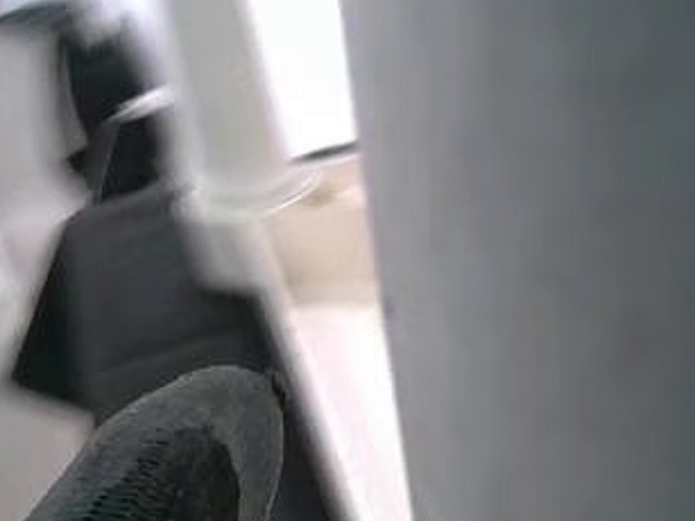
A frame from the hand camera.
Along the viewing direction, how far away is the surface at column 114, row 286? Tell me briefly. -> The surface at column 114, row 286 is at a depth of 43.8 centimeters.
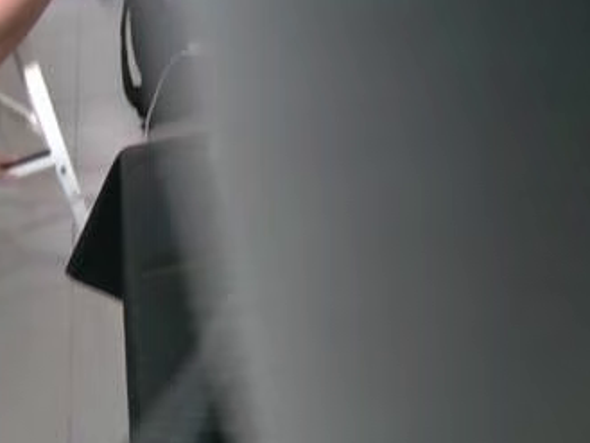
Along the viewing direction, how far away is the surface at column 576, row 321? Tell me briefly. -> The surface at column 576, row 321 is at a depth of 5.0 centimeters.
